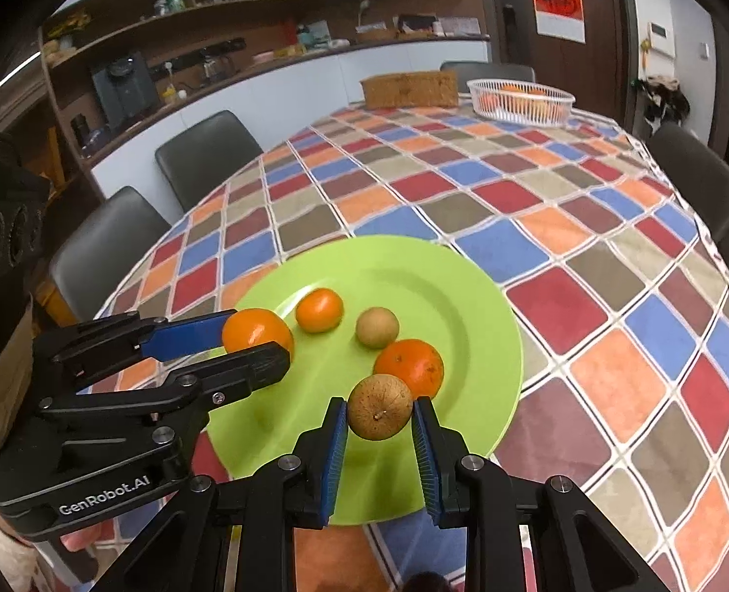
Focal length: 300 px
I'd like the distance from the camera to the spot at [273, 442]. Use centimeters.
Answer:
16.1 centimeters.
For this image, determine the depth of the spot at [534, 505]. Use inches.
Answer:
2.1 inches.
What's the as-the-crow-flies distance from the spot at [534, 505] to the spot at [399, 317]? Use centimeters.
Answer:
16.5 centimeters.
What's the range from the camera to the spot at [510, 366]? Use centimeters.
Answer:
15.4 centimeters.
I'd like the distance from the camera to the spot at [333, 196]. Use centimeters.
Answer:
37.7 centimeters.
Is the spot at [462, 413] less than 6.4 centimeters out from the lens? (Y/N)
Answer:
N.
